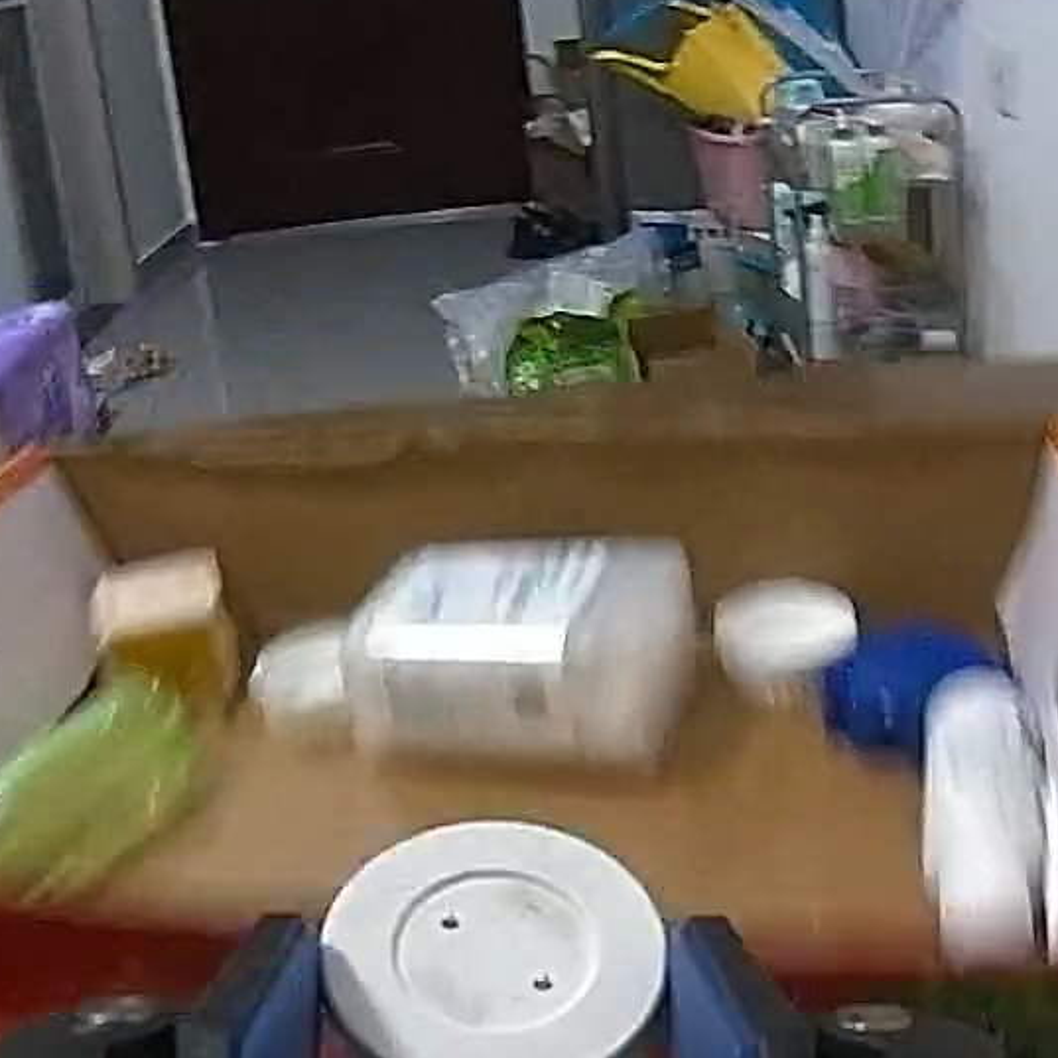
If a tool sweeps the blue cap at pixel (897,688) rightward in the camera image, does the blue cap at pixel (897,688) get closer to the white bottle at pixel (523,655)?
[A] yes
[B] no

B

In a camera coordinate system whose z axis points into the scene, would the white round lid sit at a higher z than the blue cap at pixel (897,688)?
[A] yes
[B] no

B

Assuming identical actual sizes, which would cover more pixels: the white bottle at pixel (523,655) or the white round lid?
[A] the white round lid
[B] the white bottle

A

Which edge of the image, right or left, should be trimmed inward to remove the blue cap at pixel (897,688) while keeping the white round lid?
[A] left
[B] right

B

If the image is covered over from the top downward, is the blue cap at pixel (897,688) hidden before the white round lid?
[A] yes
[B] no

A

